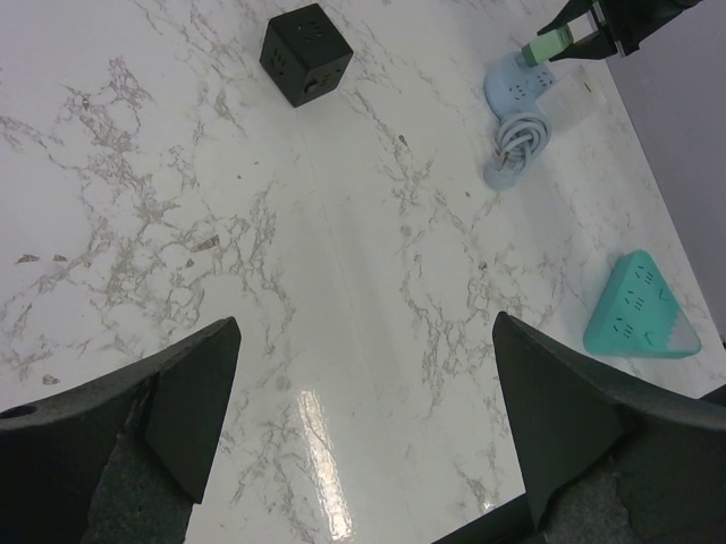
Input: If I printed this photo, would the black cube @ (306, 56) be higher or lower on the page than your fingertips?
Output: The black cube @ (306, 56) is higher in the photo.
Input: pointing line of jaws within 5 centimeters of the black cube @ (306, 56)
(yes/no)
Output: no
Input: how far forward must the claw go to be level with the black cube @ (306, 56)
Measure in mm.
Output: 322 millimeters in the pointing direction.
